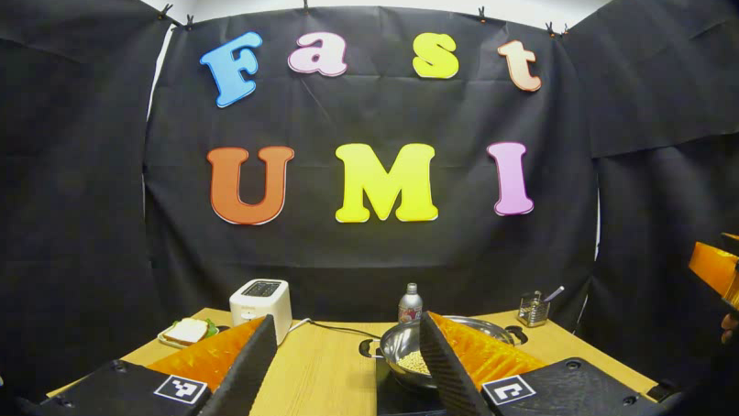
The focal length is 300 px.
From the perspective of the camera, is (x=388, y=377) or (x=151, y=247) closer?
(x=388, y=377)

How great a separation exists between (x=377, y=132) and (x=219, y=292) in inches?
33.77

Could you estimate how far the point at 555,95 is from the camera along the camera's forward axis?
0.968m

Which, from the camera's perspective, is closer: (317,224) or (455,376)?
(455,376)

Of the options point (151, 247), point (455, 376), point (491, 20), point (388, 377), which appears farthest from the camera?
point (491, 20)

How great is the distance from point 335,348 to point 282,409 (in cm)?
28.3

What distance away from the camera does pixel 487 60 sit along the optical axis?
0.982m

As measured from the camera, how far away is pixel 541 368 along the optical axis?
7.1 centimetres

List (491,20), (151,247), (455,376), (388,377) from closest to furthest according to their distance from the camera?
(455,376)
(388,377)
(151,247)
(491,20)

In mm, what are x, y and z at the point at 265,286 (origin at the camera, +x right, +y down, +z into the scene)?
(-284, 249, 748)

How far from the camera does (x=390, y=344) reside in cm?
49.4

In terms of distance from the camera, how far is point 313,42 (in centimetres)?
94.5

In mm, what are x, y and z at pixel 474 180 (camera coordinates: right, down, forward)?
(365, -103, 968)

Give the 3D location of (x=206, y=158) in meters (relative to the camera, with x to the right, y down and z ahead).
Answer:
(-0.579, -0.193, 0.917)

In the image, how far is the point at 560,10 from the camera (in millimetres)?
1117

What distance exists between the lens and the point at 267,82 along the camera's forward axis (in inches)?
36.70

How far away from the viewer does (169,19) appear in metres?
0.809

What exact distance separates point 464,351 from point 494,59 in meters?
1.255

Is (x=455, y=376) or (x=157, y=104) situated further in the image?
(x=157, y=104)

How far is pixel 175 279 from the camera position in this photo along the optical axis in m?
0.889

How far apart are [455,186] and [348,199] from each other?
1.207ft

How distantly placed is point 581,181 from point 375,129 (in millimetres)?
850

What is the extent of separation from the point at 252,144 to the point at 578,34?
1.574 metres
